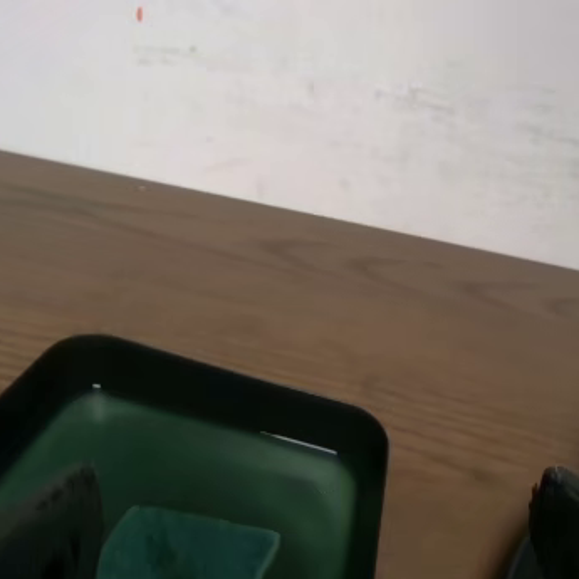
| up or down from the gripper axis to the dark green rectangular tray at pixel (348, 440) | down |
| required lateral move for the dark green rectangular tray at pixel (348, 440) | right |
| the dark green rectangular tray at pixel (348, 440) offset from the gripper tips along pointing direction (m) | 0.165 |
